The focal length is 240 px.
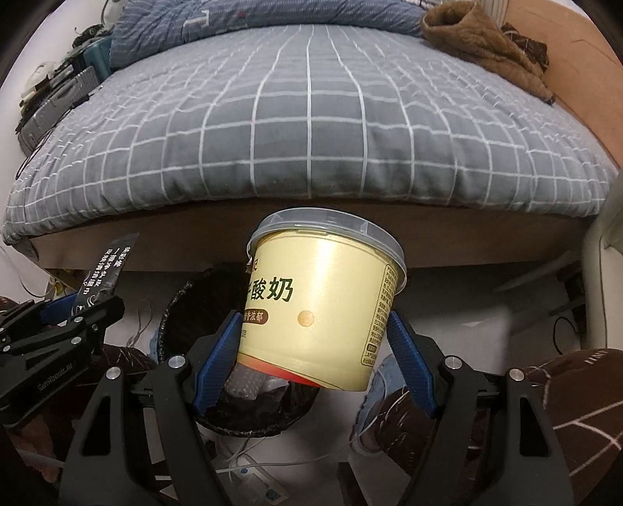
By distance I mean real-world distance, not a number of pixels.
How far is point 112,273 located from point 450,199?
0.318 meters

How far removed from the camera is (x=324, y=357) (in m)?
0.080

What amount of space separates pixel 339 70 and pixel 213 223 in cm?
25.2

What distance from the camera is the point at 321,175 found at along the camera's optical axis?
200 millimetres

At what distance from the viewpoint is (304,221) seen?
9.6 centimetres

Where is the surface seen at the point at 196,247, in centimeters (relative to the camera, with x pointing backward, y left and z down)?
(-32.7, 18.1, -1.0)

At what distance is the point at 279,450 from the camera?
0.439 meters

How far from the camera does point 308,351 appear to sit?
0.264ft

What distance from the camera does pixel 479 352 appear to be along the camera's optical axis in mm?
548

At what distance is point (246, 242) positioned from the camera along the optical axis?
31.9 centimetres

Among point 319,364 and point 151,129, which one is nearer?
point 319,364

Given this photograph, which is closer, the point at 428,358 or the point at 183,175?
the point at 428,358

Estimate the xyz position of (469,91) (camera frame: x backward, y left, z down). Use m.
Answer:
(-0.262, -0.245, -0.262)

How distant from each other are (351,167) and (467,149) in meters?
0.127

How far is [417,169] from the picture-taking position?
0.652 ft

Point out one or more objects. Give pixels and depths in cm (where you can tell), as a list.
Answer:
- power strip (253, 479)
- cream yogurt cup (323, 296): 8.7 cm

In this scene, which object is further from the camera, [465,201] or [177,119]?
[465,201]

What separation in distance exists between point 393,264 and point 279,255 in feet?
0.161
